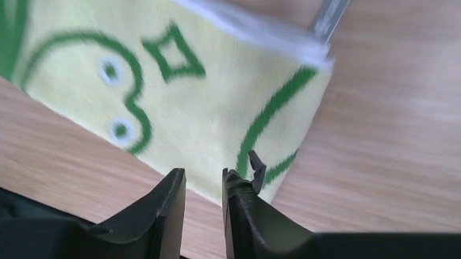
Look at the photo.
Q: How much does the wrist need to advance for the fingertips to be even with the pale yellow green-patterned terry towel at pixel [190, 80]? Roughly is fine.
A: The fingertips would draw level with the pale yellow green-patterned terry towel at pixel [190, 80] after a forward move of 3 inches.
